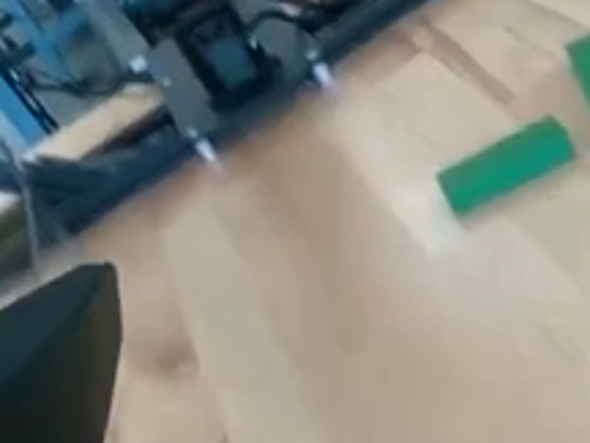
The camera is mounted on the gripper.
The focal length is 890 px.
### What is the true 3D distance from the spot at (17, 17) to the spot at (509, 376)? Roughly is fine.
265 centimetres.

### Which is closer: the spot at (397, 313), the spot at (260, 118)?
The spot at (397, 313).

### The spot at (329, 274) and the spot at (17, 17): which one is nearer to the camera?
The spot at (329, 274).

